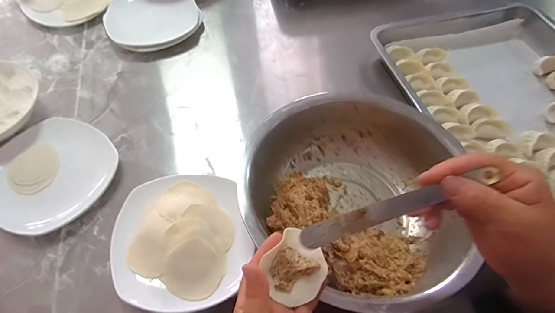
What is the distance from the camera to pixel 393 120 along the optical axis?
0.497 m

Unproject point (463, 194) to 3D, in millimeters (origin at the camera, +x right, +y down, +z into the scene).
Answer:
(134, 28, 263)

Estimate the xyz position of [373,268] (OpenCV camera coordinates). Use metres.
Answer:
(0.102, 0.121, 0.383)

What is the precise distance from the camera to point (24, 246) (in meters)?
0.432

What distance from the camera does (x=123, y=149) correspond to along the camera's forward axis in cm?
52.5

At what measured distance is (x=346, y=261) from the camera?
0.393 m

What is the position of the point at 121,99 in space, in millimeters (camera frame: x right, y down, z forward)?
(-273, -99, 583)

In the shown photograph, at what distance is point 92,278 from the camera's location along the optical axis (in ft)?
1.379

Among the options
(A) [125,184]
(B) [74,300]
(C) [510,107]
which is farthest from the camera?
(C) [510,107]

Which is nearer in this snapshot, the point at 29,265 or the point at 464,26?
the point at 29,265

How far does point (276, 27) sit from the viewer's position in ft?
2.304

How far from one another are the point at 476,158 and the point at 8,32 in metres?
0.842

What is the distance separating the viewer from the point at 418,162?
496 mm

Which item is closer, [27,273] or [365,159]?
[27,273]

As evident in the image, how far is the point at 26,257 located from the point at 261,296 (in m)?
0.355

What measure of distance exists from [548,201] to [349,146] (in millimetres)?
294

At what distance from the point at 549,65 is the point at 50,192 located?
0.836 meters

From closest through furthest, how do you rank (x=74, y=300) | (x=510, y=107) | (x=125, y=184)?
(x=74, y=300)
(x=125, y=184)
(x=510, y=107)

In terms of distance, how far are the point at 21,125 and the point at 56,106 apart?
6.6 centimetres

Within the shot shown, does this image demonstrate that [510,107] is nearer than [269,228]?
No

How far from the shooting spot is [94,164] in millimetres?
497

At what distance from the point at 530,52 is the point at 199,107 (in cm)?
61.2

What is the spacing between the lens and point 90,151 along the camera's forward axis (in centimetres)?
50.4
